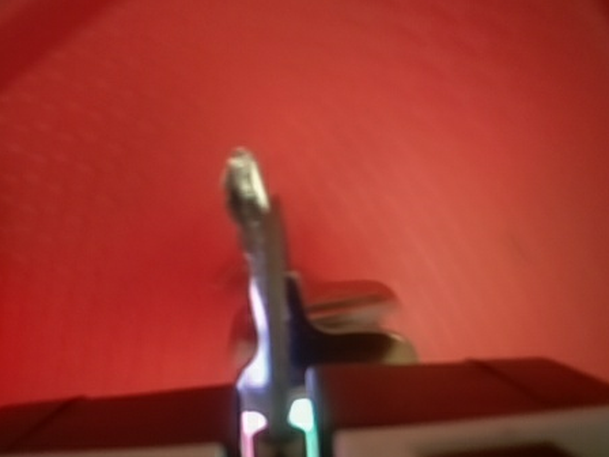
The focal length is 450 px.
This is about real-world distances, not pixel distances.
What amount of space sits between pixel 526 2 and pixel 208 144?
10.0 cm

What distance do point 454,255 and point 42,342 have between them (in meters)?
0.130

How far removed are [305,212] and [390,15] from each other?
6.1 centimetres

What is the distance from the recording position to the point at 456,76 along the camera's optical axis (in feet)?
0.430

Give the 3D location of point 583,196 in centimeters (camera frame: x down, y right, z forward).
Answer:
(-0.9, 8.1, 13.1)

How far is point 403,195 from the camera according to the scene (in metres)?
0.132

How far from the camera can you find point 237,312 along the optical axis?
0.132 m

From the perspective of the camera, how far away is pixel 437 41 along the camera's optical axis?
13.1cm

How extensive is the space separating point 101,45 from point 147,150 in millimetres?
34

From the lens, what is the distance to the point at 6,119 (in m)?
0.132

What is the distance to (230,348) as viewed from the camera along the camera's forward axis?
5.20 inches

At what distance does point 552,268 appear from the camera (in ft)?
0.432

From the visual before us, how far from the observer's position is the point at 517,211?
0.131 meters

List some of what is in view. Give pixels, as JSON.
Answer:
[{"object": "keys", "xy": [257, 265]}]

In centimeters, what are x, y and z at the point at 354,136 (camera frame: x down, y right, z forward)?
(-2.6, 1.4, 13.2)
